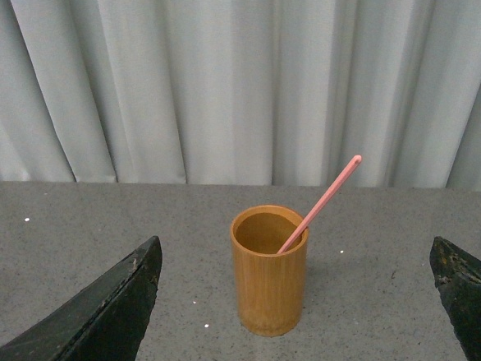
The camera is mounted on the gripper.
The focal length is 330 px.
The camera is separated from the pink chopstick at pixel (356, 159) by 30.0 cm.
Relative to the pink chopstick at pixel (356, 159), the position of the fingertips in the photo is lower.
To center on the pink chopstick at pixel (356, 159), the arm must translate right.
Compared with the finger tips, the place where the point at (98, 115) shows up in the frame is higher.
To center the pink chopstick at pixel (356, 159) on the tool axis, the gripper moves 7.7 cm to the right and 7.1 cm down.
